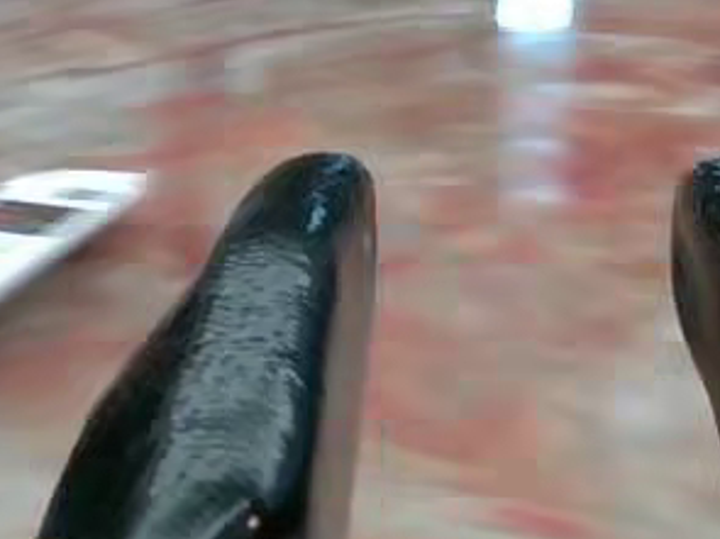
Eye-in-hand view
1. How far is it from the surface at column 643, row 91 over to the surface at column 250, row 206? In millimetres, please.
Roughly 563 mm.
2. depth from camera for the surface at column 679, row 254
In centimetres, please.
Roughly 9.9 cm.
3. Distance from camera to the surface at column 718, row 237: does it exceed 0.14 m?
No.
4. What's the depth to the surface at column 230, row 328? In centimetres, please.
Roughly 6.6 cm.
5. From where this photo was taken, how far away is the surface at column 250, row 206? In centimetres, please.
Roughly 8.4 cm.
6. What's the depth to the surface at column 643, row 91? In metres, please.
Roughly 0.605 m.
